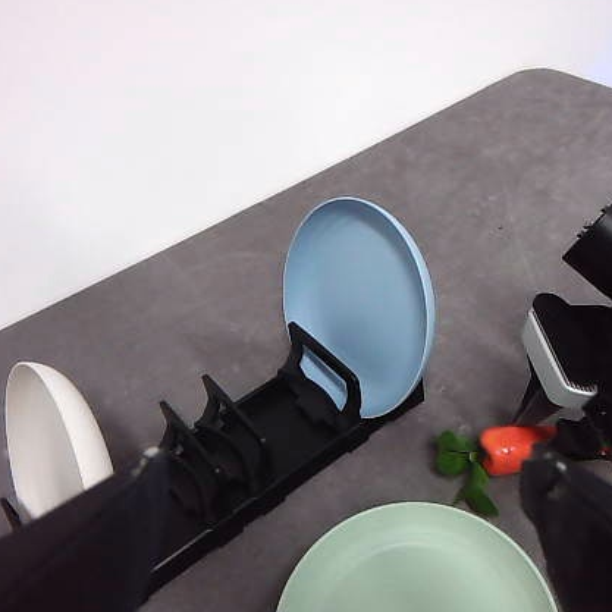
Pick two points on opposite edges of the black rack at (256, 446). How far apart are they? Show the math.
Actual span ≈ 12.8 cm
Opposite edges: (205, 375), (288, 491)
Apparent span = √((288 − 205)² + (491 − 375)²) = 143 px
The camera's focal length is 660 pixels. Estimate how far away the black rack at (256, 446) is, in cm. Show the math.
Depth = focal length × actual span ÷ apparent span = 660 × 12.8 ÷ 143 = 59.1 cm
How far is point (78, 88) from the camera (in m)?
0.73
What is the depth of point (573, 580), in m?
0.11
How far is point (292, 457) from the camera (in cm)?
61.5
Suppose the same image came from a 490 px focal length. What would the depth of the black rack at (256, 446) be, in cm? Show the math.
Depth = focal length × actual span ÷ apparent span = 490 × 12.8 ÷ 143 = 43.9 cm
